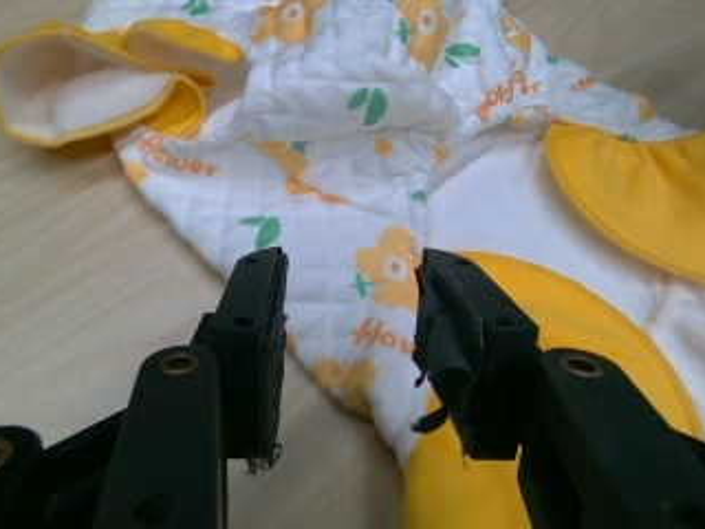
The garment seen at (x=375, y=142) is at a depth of 169 millimetres.
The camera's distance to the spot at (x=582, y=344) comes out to 148 millimetres.
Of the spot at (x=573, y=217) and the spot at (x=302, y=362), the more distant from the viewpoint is the spot at (x=573, y=217).
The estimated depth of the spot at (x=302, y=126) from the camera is 162 millimetres.
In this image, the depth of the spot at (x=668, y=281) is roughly 170 millimetres.
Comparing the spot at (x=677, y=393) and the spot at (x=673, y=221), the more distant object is the spot at (x=673, y=221).
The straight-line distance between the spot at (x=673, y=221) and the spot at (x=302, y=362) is 145 millimetres.
